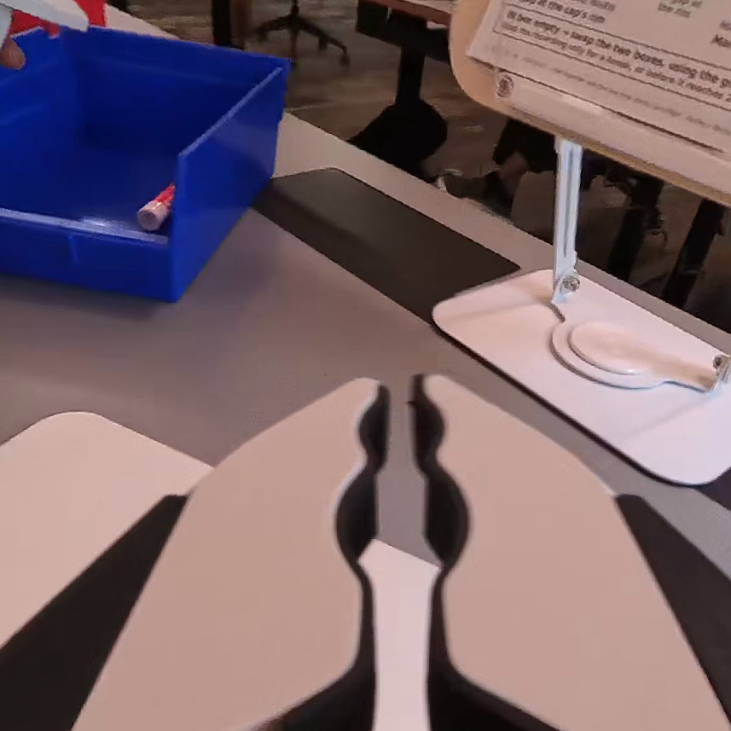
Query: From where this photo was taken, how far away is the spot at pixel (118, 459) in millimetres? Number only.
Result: 352
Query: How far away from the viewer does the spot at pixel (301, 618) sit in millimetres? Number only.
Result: 76
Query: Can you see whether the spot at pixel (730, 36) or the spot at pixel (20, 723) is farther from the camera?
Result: spot at pixel (730, 36)
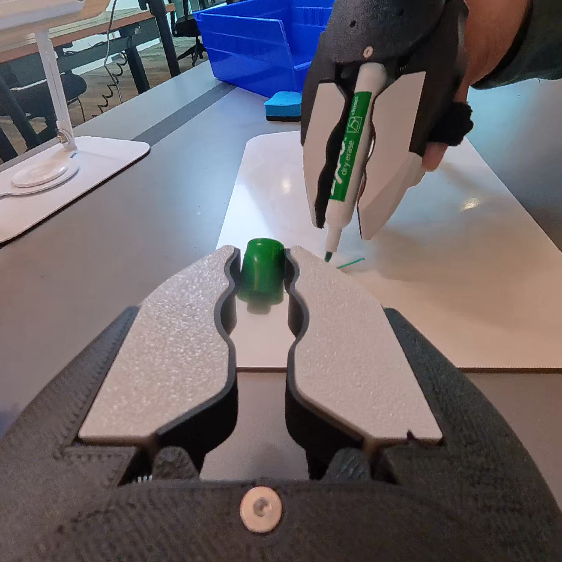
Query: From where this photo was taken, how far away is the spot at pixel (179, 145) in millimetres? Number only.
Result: 430
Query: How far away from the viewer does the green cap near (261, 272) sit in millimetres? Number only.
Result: 128
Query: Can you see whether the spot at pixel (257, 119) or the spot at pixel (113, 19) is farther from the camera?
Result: spot at pixel (113, 19)
